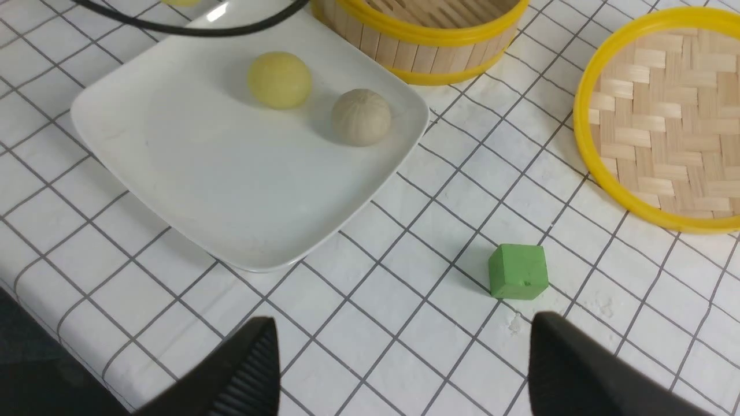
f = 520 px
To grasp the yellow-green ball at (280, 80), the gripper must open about 5.4 centimetres.
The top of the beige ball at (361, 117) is 4.4 centimetres above the tabletop.
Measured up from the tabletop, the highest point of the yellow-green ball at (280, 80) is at 4.4 centimetres.
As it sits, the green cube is 3.7 centimetres tall.
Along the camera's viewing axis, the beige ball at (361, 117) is 43.7 centimetres out.
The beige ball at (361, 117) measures 5.1 centimetres across.
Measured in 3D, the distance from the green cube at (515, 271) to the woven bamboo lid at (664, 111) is 24.8 centimetres.
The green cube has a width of 4.5 centimetres.
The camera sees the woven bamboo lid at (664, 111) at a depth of 50.2 centimetres.
